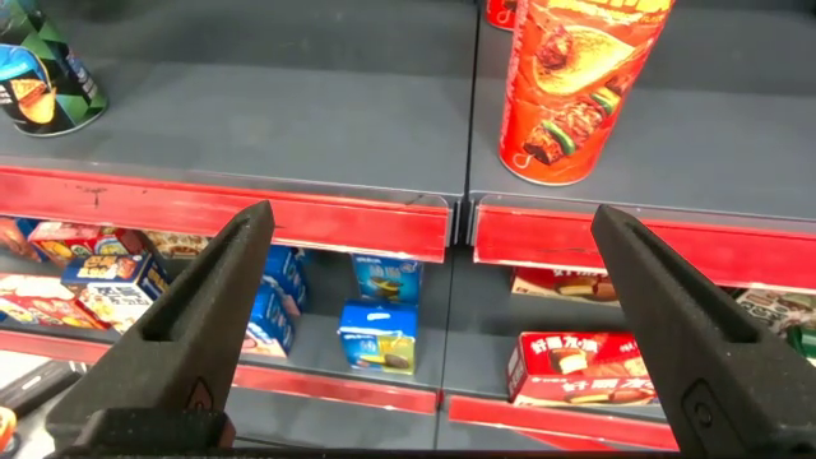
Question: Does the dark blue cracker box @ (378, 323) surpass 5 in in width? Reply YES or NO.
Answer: NO

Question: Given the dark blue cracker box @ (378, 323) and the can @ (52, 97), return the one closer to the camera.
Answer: the can

